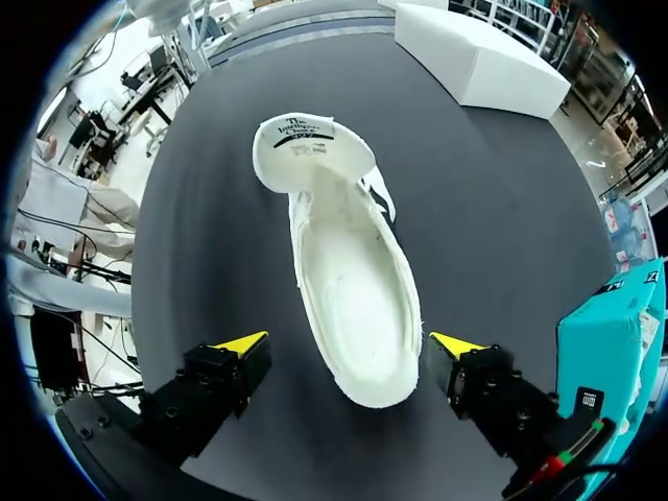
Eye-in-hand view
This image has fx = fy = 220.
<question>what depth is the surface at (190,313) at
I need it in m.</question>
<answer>0.233 m</answer>
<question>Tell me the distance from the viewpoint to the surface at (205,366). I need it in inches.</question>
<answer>2.3 in</answer>
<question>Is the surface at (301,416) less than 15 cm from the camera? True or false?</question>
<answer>false</answer>
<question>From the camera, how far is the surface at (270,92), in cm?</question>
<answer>33.8 cm</answer>
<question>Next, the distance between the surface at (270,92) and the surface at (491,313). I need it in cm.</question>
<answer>53.8 cm</answer>
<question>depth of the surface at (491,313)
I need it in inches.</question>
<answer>8.3 in</answer>
